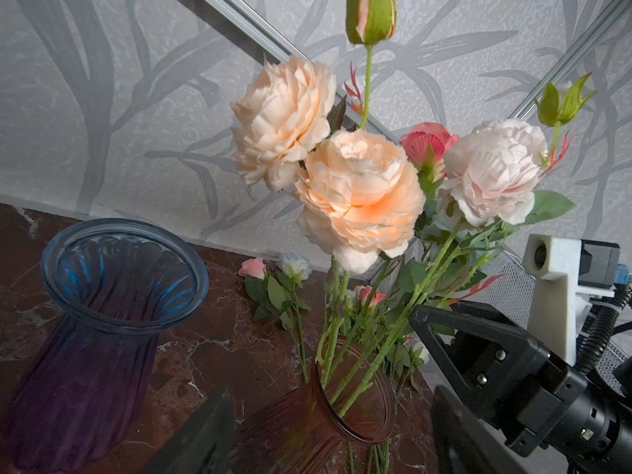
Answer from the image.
| tool tip to the brown vase seen at (287, 439) along axis | 0.100 m. |
| L/R of the purple vase seen at (123, 273) w.r.t. gripper | Left. |
| remaining end effector advance to the purple vase seen at (123, 273) | 0.134 m. |
| pre-approach gripper alignment for the brown vase seen at (287, 439) | Left: 0.043 m / down: 0.197 m. |
